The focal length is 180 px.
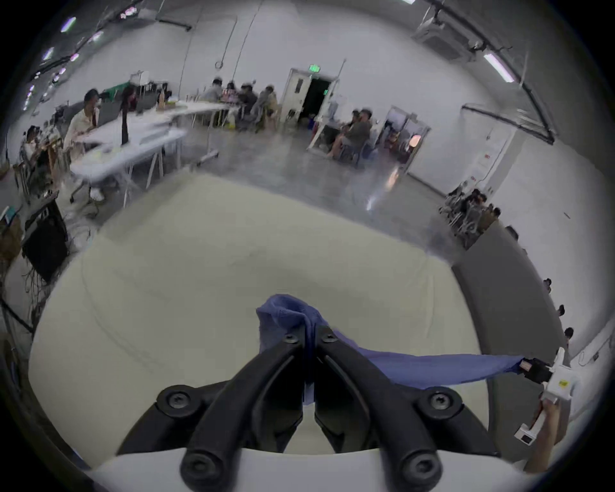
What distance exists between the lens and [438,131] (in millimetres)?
4621

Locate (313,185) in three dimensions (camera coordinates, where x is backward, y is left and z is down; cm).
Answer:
(-240.6, -7.3, -83.0)

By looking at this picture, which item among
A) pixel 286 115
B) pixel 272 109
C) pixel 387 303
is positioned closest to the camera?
pixel 387 303

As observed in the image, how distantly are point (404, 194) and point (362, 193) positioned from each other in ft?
5.943

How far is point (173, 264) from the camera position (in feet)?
1.600

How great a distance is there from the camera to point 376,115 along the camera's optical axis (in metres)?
4.834

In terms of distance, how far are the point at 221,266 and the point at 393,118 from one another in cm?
705.8

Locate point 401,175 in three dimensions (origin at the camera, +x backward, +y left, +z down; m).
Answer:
(-5.535, -3.275, -2.504)

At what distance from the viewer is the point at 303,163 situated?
2.956m

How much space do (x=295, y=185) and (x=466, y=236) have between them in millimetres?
3991

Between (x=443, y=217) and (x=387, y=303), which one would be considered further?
(x=443, y=217)

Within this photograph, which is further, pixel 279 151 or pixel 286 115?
pixel 286 115

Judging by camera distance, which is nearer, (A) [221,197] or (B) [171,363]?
(B) [171,363]

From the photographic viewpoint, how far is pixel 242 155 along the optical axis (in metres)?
2.485

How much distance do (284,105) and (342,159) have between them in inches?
132.55

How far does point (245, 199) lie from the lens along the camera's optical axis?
0.852 m

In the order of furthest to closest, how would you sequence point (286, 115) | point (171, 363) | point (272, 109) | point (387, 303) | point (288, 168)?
point (286, 115)
point (272, 109)
point (288, 168)
point (387, 303)
point (171, 363)

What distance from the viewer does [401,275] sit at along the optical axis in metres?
0.807

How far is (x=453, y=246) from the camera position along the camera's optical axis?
2.925 m

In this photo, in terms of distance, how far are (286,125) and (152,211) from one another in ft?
20.301

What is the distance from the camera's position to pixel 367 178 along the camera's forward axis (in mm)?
3611

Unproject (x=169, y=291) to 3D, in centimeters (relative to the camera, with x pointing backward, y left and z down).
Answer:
(-42.5, 40.5, 13.2)

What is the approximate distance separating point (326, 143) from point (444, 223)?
3.434 metres
